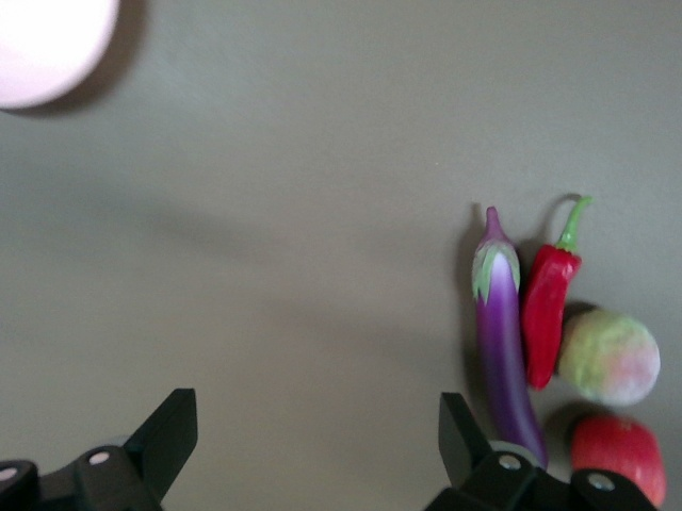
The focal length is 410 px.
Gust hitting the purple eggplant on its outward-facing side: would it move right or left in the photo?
left
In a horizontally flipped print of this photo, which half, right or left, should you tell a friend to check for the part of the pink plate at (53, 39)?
right
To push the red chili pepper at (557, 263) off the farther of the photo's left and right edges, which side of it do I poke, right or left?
right
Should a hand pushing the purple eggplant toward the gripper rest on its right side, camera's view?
yes
